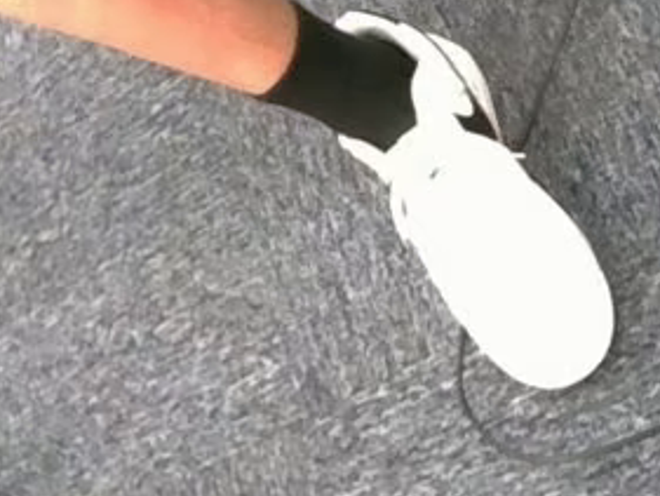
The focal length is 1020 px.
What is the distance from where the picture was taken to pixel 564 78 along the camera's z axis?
0.69 meters

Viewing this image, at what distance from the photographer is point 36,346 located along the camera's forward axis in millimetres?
1023

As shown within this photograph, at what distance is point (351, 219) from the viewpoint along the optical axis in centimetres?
79.8

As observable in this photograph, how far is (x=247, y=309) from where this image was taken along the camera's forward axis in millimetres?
852

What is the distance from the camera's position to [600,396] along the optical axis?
0.64m

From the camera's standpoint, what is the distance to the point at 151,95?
38.40 inches

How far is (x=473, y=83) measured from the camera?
697 millimetres

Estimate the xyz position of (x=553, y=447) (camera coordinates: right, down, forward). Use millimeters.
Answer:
(146, 128, 660)

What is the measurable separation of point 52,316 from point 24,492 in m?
0.16

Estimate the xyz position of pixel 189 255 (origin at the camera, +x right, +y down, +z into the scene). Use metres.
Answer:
(-0.120, 0.004, 0.909)

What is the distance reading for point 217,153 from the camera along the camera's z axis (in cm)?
90.5

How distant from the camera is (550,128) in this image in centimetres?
68.9

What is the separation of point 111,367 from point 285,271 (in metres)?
0.21

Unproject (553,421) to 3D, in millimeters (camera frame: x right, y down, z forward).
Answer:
(147, 112, 662)
